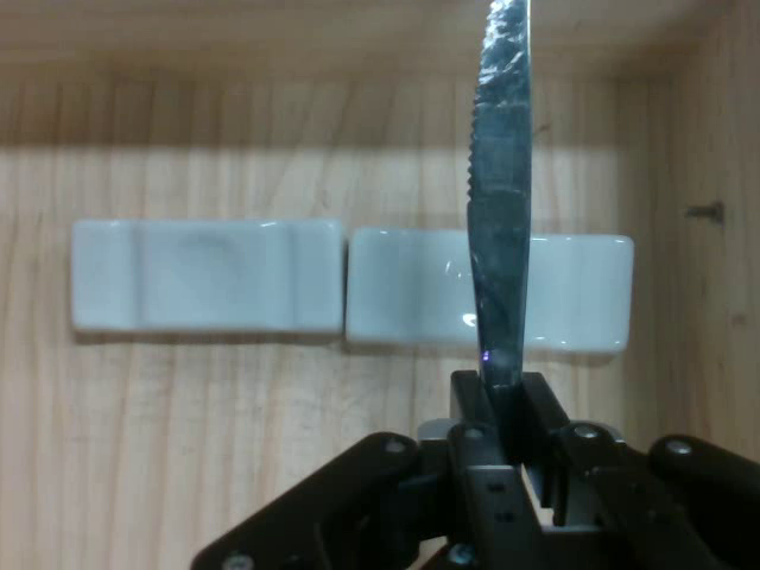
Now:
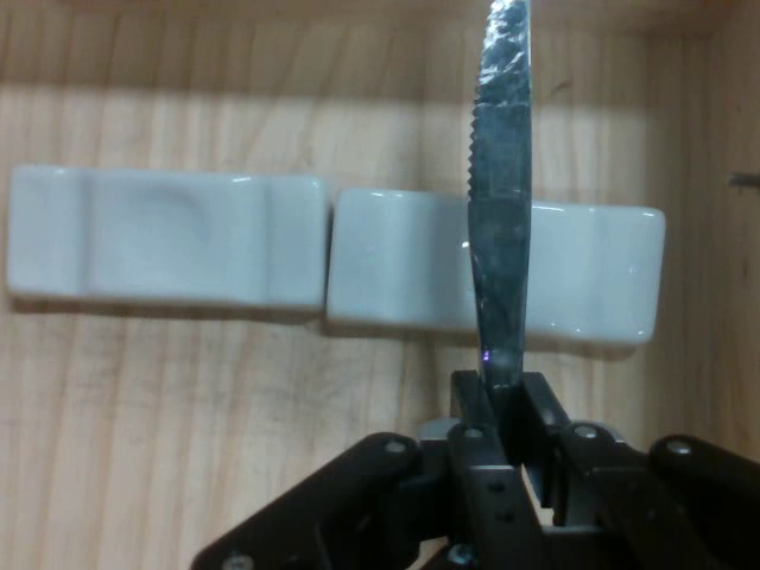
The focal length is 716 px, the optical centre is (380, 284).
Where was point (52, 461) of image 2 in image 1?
[116, 471]
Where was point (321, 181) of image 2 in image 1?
[336, 222]
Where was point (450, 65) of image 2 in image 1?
[444, 115]
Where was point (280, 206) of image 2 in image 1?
[303, 245]
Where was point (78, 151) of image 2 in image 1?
[126, 203]
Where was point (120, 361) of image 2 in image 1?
[170, 383]
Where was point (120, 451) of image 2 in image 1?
[174, 461]
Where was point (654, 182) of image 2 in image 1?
[625, 210]
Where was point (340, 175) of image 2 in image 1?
[352, 214]
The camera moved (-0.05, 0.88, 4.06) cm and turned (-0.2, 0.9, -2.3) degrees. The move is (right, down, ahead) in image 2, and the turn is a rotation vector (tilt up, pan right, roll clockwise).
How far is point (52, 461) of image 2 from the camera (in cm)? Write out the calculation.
In image 1: (116, 471)
Lens distortion: small
With the camera's turn undone = (116, 471) rotated by (0.2, -0.9, 2.3) degrees = (96, 458)
Disparity in x = 96 - 52 = 44 px
Pixels from centre = 96 - 380 = -284 px
Depth = (focal length * move right - pixels from centre * move ahead) / disparity = (716 * (-0.05) - (-284) * 4.06) / 44 = (-35.8 - (-1153.04)) / 44 = 1117.24 / 44 = 25.4 cm
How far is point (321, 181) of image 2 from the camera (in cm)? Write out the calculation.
In image 1: (336, 222)
Lens distortion: small
With the camera's turn undone = (336, 222) rotated by (0.2, -0.9, 2.3) degrees = (327, 217)
Disparity in y = 217 - 181 = 36 px
Pixels from centre = 217 - 284 = -67 px
Depth = (focal length * move down - pixels from centre * move ahead) / disparity = (716 * 0.88 - (-67) * 4.06) / 36 = (630.08 - (-272.02)) / 36 = 902.1 / 36 = 25.1 cm
